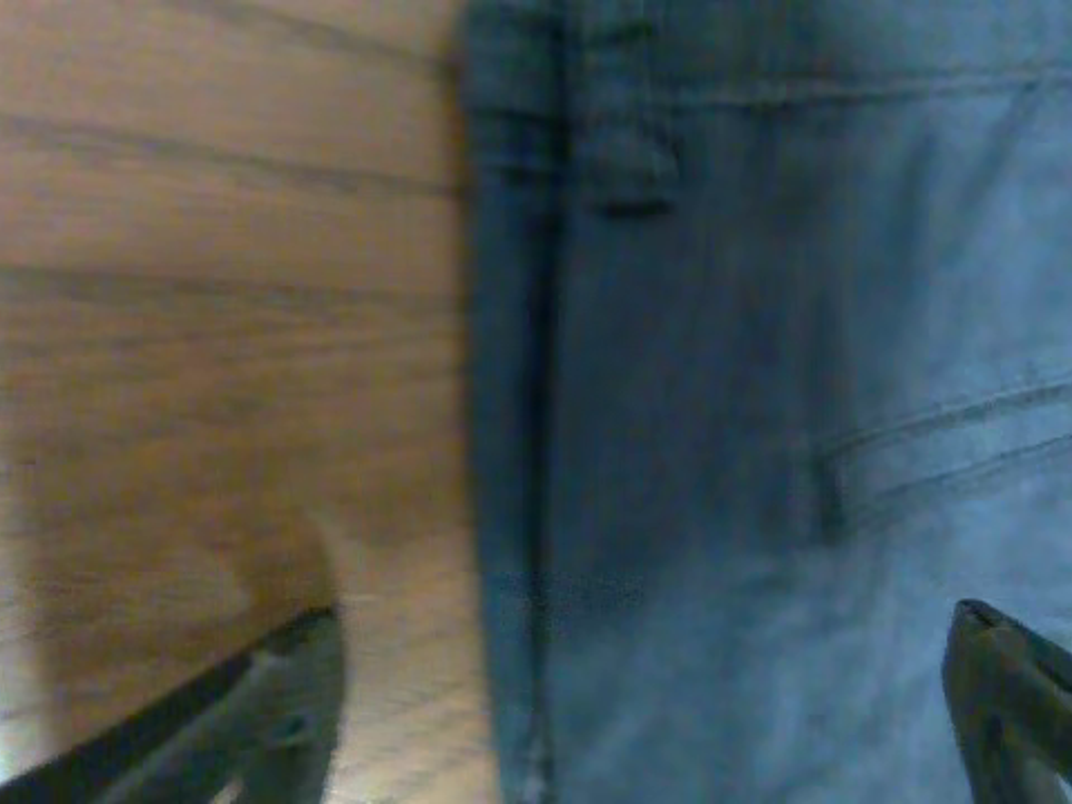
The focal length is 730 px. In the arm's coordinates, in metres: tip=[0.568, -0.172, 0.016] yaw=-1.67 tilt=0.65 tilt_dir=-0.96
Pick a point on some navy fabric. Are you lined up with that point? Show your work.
Navy fabric: pixel (914, 249)
Where the gripper would land if it went straight down: (555, 611)
Offset right in the picture ≈ 0.076 m
Offset up in the picture ≈ 0.064 m
Picture right, in the arm's axes = (cos(yaw), sin(yaw)) = (cos(-1.67), sin(-1.67)) = (-0.099, -0.995)
Picture up, in the arm's axes = (-sin(yaw), cos(yaw)) = (0.995, -0.099)
Move = offset right × picture right + offset up × picture up = 0.076 × (-0.099, -0.995) + 0.064 × (0.995, -0.099) = (0.056, -0.082) m
Target = tip + move = (0.568, -0.172) + (0.056, -0.082) = (0.624, -0.254) m
Length of the move = √(0.056² + (-0.082)²) = 0.099 m
Lined up (within 0.02 m)? 0.099 ≥ 0.02, so no
